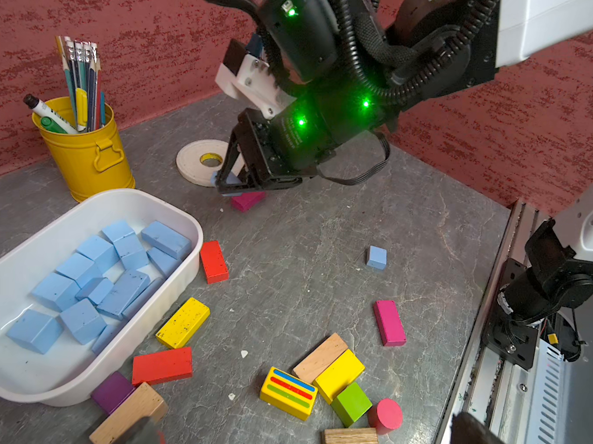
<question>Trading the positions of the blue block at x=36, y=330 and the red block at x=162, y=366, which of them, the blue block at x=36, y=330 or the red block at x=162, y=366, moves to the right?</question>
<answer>the blue block</answer>
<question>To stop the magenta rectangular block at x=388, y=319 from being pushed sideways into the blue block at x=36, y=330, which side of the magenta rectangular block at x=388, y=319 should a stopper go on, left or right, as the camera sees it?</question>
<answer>left</answer>
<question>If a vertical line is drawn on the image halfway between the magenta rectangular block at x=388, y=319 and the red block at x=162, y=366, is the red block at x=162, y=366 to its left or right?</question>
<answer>left</answer>
